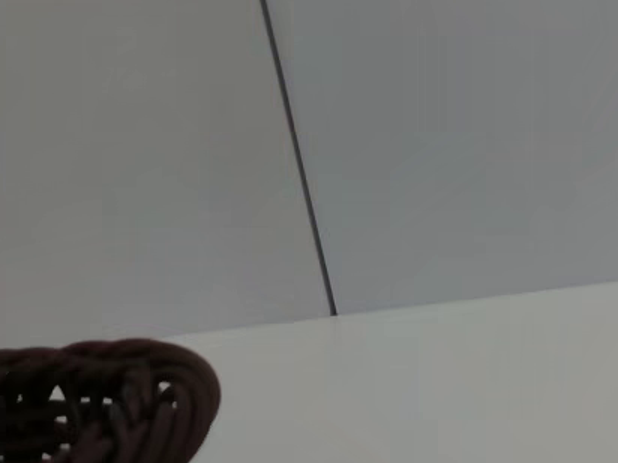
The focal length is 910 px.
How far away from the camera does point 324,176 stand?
0.645 metres

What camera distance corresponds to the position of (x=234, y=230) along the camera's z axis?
664 millimetres

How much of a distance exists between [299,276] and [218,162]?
4.11 inches

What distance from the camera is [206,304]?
27.04 inches

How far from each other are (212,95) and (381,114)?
119mm

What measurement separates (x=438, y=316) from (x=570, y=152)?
0.489ft

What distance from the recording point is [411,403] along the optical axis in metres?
0.554

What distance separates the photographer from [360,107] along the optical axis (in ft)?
2.051

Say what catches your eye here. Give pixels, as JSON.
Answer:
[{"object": "basket", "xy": [41, 445]}]

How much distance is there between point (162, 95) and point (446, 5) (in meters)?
0.203

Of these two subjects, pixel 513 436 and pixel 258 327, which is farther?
pixel 258 327

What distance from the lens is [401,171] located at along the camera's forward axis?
0.640 metres

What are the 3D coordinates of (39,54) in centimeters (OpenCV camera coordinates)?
(-18.6, -12.3, 62.7)

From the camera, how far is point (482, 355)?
0.597 m

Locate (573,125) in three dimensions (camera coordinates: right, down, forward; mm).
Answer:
(180, -73, 619)

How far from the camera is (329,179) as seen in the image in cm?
64.6
